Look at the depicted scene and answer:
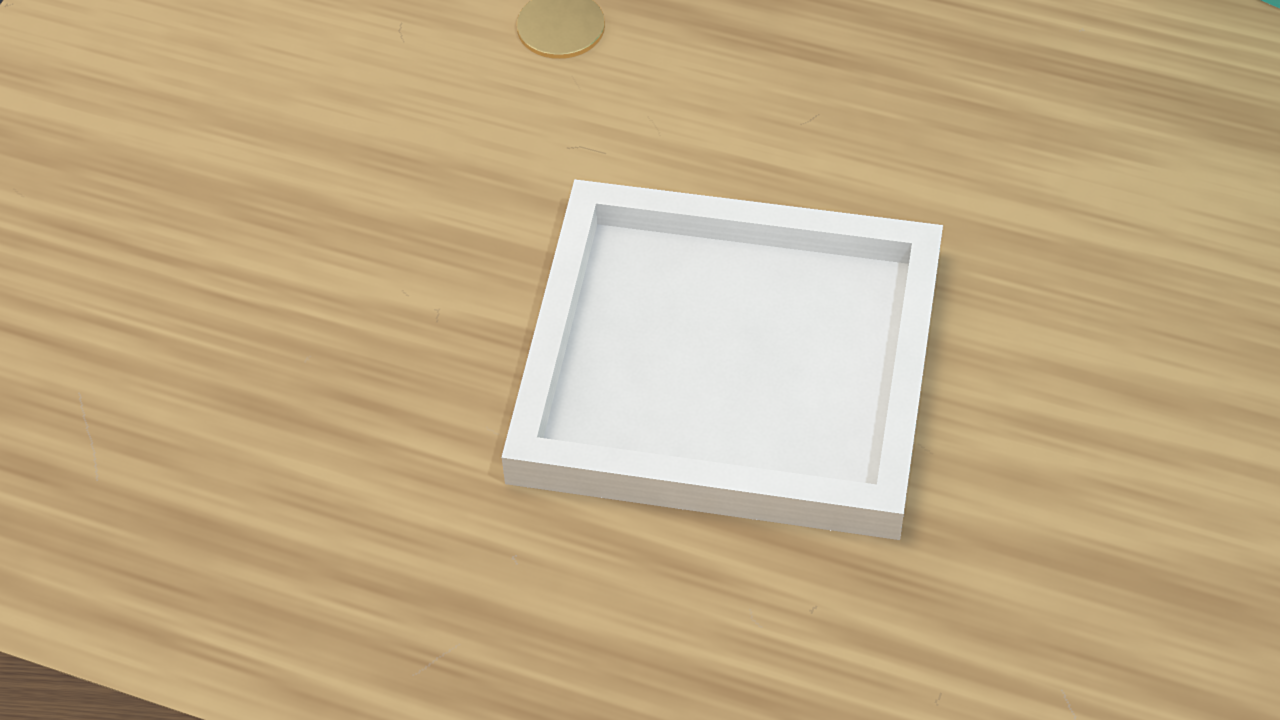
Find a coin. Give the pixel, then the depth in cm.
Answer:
(560, 27), 61.3 cm

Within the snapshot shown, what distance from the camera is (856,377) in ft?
1.78

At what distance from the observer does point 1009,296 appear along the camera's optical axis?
21.98 inches

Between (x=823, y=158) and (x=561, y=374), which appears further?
(x=823, y=158)

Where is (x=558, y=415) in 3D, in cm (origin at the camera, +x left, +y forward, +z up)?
(1.9, 53.7, -1.3)

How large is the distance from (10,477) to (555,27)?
188mm

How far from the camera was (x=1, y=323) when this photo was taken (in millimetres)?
561

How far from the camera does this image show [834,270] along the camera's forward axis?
0.56 meters

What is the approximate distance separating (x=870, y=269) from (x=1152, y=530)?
0.10 m

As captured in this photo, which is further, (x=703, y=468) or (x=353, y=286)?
(x=353, y=286)

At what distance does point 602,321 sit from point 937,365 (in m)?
0.08

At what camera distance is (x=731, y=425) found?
0.53 meters

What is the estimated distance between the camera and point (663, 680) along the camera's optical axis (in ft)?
1.64

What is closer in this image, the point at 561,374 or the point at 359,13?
the point at 561,374

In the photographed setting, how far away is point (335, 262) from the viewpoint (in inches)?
22.43

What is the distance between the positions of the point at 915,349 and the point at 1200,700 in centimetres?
10.4

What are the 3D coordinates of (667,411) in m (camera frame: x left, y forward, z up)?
(-0.006, 0.537, -0.012)

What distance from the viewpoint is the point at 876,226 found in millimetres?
558
